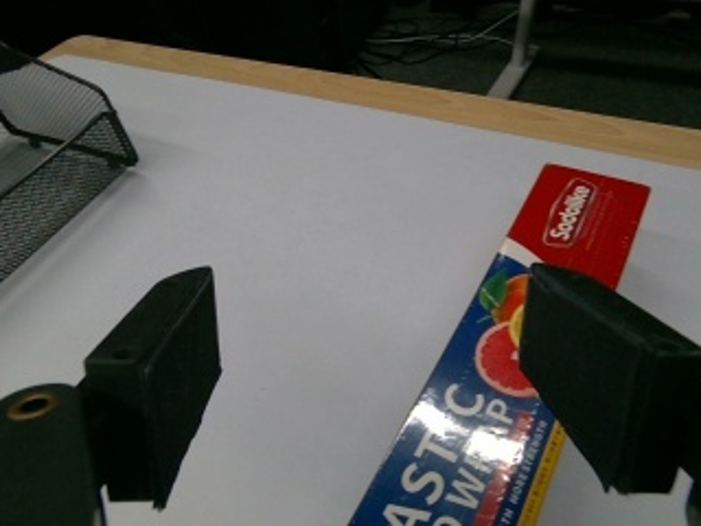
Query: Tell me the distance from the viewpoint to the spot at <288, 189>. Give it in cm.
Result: 35.5 centimetres or so.
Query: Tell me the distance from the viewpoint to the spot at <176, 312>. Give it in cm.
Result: 7.9 centimetres or so.
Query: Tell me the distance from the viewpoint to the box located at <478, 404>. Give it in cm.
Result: 18.1 centimetres or so.
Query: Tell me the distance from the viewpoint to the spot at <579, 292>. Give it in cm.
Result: 8.6 centimetres or so.
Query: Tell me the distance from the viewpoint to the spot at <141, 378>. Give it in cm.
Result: 6.5 centimetres or so.
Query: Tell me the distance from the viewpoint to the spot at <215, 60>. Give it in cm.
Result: 52.9 centimetres or so.
